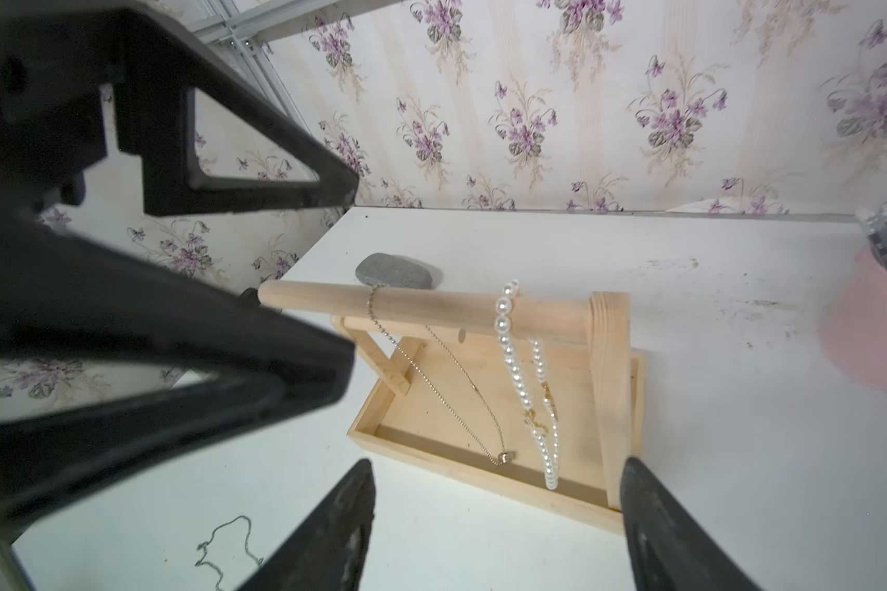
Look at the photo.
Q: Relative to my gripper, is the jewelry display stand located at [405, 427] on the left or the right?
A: left
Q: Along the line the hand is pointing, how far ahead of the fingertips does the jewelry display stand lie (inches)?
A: 9.3 inches
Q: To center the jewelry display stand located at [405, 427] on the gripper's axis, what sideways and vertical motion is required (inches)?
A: left by 4.1 inches, down by 9.8 inches
